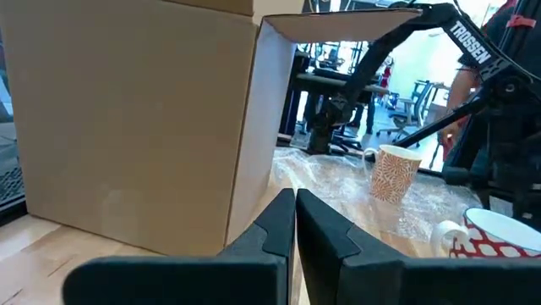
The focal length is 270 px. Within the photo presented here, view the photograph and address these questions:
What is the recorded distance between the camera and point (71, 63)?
0.271 metres

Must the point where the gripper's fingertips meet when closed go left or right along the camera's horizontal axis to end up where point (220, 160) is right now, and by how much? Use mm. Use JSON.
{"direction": "left", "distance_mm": 64}

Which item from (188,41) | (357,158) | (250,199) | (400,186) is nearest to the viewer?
(188,41)

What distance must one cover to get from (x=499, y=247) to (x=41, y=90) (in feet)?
1.767

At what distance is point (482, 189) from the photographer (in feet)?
1.713

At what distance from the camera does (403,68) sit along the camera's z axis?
12.222 feet

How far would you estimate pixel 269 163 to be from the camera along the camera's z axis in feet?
1.550

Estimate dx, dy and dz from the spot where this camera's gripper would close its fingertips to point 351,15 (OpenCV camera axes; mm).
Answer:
(60, -144, 134)

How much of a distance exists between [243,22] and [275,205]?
196mm

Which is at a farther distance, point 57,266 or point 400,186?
point 400,186

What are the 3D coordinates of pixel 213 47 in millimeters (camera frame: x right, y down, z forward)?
(-53, -97, 243)

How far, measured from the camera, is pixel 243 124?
0.268 metres

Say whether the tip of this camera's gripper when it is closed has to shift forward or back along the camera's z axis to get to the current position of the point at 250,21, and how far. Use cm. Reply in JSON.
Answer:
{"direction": "forward", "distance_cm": 12.3}

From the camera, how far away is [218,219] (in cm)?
30.8

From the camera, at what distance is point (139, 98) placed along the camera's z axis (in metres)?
0.272

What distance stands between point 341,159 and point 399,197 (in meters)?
0.201

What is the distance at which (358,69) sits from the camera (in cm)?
67.5

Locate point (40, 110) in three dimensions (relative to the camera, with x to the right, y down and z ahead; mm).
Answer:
(-255, -49, 296)

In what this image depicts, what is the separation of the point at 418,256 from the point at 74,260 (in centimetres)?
45.4

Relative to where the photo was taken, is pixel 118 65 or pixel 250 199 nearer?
pixel 118 65

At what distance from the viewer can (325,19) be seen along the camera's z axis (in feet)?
0.832

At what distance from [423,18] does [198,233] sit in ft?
1.952

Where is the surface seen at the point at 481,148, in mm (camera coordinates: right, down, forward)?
(528, -18, 686)

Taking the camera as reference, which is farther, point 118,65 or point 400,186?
point 400,186

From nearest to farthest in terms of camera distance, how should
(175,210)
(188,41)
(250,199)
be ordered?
(188,41) → (175,210) → (250,199)

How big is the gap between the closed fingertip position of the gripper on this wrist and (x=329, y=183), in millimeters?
496

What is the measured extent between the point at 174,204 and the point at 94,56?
0.171 m
